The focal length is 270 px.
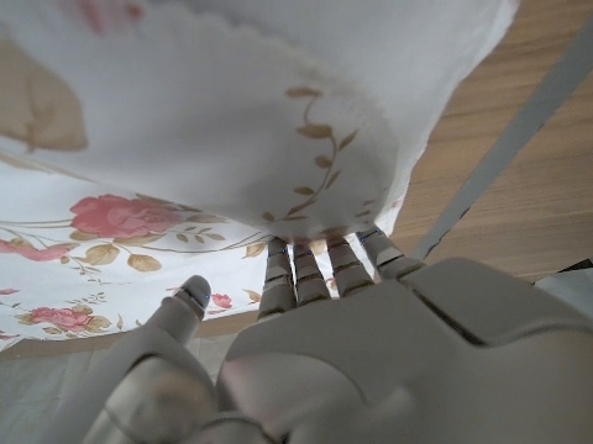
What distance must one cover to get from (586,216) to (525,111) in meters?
0.13

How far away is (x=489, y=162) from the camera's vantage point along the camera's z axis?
0.483ft

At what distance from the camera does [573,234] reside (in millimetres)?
223

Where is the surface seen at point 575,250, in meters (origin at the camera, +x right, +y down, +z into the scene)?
(0.221, 0.022, 0.249)

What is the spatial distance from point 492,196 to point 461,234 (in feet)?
0.13

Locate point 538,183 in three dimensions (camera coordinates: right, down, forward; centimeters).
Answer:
(12.9, -1.9, 16.6)

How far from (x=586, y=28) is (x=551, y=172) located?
0.08 m

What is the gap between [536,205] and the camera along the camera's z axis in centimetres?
18.5

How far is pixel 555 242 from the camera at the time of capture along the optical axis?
0.758 feet

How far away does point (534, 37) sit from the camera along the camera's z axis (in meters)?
0.10

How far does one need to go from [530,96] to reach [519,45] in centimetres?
2.7

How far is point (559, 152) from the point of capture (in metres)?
0.15

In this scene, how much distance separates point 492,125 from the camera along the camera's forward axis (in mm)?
128

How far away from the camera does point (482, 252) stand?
9.09 inches

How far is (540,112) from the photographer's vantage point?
0.13 metres

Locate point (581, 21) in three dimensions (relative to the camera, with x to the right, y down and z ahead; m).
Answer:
(0.088, -0.058, 0.099)

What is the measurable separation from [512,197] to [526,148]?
0.134 ft
